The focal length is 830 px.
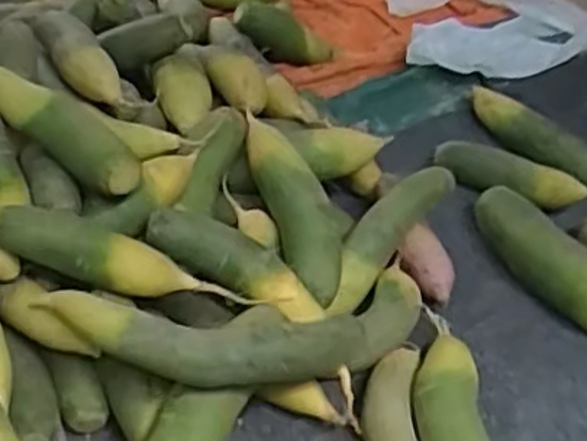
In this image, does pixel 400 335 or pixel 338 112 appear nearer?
pixel 400 335

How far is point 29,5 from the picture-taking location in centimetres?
127.6

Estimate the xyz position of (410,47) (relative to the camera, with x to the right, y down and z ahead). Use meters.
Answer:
(0.174, -0.262, 1.289)

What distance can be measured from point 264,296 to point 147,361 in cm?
14.7

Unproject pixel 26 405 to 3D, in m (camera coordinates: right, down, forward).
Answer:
(-0.240, 0.166, 0.725)

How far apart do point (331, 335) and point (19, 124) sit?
0.394m

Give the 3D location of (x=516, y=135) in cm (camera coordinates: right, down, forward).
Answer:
(30.1, -11.5, 117.7)

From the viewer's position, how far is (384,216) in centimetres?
91.9

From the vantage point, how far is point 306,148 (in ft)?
3.152

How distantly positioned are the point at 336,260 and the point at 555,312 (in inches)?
9.86

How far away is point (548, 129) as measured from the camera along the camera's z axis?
45.40 inches

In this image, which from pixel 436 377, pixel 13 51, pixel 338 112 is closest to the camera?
pixel 436 377

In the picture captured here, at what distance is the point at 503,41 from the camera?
4.245 ft

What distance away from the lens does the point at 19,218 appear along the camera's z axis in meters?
0.743

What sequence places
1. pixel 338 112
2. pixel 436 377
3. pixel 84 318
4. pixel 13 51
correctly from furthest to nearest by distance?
pixel 338 112 → pixel 13 51 → pixel 436 377 → pixel 84 318

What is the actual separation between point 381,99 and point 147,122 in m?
0.444

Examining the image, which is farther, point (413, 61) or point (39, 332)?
point (413, 61)

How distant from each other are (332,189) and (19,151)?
1.317ft

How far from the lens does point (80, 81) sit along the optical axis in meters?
0.937

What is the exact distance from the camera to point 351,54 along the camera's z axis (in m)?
1.331

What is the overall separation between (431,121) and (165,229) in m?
0.546

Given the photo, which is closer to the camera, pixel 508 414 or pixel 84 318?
pixel 84 318

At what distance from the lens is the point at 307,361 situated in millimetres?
713
